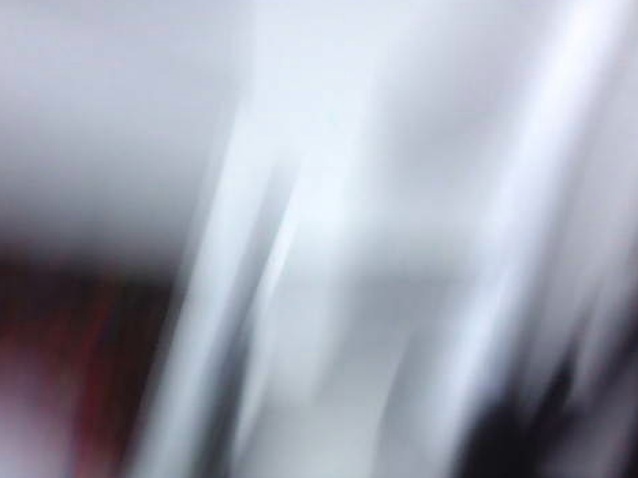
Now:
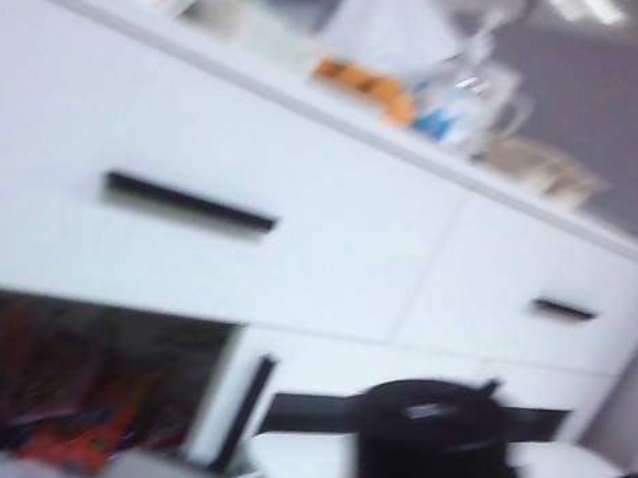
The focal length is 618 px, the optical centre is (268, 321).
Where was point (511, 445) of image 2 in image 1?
moved
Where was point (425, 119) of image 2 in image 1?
out of view
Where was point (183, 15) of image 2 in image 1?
out of view
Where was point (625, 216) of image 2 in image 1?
out of view
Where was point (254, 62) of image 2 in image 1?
out of view
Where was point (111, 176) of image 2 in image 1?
out of view
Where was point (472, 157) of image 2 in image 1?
out of view
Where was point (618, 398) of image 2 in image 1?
out of view
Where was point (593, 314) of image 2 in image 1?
out of view
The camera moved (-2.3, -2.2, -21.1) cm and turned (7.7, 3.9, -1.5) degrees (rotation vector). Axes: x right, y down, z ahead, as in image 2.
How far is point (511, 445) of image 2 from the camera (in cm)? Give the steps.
In image 1: it moved, so can't triangulate
Depth by eye: about 22.1 cm
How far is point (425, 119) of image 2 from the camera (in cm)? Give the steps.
In image 1: out of view, so can't triangulate
Depth by eye: about 71.7 cm
